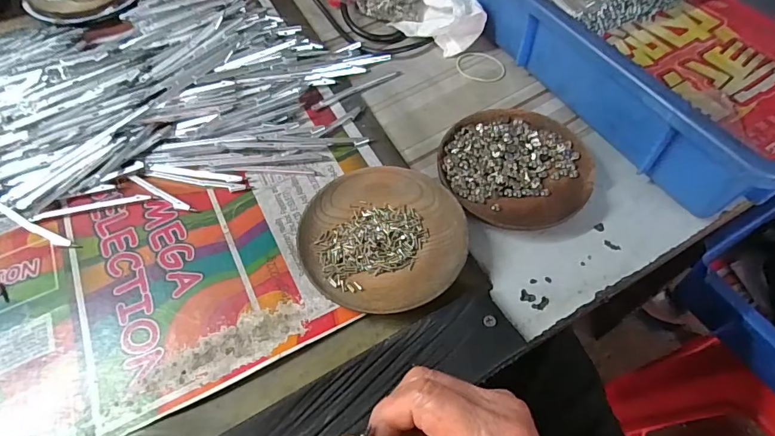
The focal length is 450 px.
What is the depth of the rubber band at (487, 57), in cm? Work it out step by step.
Opposite edges: (455, 60), (506, 74)
True size ≈ 5.0 cm
Size in the image = √((506 − 455)² + (74 − 60)²) = 53 px
Depth = focal length × true size / size in the image = 450 × 5.0 / 53 = 42.5 cm
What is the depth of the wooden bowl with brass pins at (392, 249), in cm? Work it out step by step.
Opposite edges: (296, 240), (468, 240)
True size ≈ 12.3 cm
Size in the image = 468 − 296 = 172 px
Depth = focal length × true size / size in the image = 450 × 12.3 / 172 = 32.2 cm
